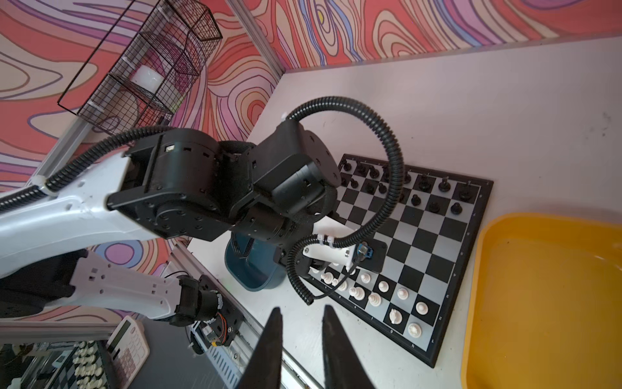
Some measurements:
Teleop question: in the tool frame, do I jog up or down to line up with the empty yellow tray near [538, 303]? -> down
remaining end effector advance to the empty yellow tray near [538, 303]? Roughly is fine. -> 13 cm
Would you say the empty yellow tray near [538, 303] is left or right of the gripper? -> right
